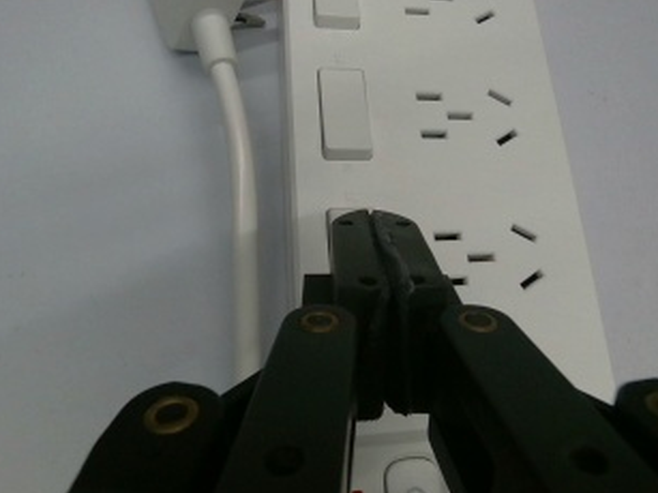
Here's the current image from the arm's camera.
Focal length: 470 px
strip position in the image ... 453,151
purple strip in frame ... no
